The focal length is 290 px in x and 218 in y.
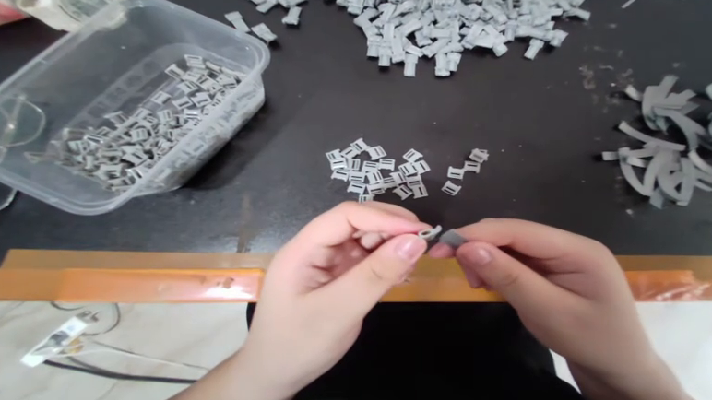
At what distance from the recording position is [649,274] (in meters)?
0.211

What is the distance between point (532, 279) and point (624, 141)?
22.4 cm

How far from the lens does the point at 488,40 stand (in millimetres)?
232

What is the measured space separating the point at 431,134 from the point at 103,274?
119.3 centimetres

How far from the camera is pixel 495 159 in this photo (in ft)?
0.751

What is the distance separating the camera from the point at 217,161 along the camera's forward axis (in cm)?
24.7

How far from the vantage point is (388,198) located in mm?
230

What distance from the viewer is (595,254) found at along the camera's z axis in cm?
12.0

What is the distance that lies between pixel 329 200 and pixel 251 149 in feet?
0.282

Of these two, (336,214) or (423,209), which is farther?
(423,209)

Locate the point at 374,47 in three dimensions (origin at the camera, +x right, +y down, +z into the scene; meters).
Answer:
(0.016, -0.180, 0.240)

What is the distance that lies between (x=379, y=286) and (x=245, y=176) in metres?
0.166

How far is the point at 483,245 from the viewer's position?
0.412ft

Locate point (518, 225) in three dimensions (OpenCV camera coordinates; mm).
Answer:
(77, 16, 130)

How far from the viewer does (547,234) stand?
0.403 feet

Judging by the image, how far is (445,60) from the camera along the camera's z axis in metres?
0.235

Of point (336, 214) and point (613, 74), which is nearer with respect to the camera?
point (336, 214)

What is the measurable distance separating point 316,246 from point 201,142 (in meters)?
0.148

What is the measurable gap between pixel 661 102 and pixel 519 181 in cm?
17.4

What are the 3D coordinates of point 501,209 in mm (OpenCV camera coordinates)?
(119, 11, 225)
